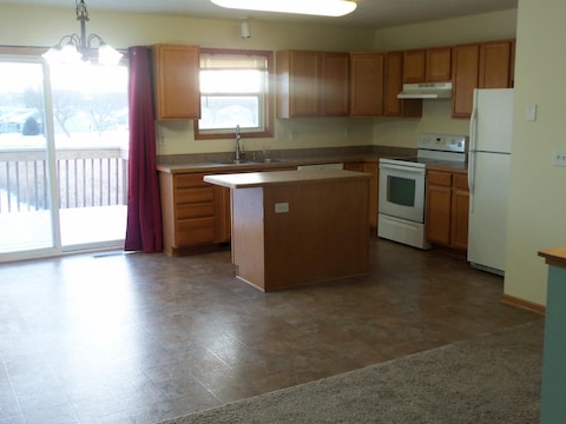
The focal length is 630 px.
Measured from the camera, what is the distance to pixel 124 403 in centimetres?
326

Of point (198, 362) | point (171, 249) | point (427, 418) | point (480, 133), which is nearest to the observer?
point (427, 418)

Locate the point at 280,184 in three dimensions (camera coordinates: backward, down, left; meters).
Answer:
(-5.14, -0.22, 0.02)

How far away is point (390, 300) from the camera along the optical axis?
4939 mm

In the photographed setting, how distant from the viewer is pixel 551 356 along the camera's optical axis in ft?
8.64

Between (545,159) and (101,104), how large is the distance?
4.47 meters

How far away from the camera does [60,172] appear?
703cm

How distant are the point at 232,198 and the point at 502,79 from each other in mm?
2797

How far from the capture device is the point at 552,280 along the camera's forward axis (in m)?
2.59

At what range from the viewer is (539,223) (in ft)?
14.9

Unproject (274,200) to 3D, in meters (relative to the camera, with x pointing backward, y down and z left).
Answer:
(-5.18, -0.09, 0.07)

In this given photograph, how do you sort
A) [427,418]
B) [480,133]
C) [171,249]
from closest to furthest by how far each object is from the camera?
[427,418], [480,133], [171,249]

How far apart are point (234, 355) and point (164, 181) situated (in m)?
3.14

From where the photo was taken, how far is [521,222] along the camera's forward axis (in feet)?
15.3

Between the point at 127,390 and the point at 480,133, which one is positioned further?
the point at 480,133

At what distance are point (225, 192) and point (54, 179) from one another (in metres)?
1.73

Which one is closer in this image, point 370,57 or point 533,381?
point 533,381

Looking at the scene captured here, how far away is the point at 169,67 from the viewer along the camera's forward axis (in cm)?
646

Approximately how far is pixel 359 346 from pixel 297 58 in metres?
4.19

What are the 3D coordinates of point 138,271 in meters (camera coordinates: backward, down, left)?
(-5.94, 0.56, 1.35)

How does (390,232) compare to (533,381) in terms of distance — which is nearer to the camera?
(533,381)

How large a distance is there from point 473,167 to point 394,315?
1.82 metres

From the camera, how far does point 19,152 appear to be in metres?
6.33
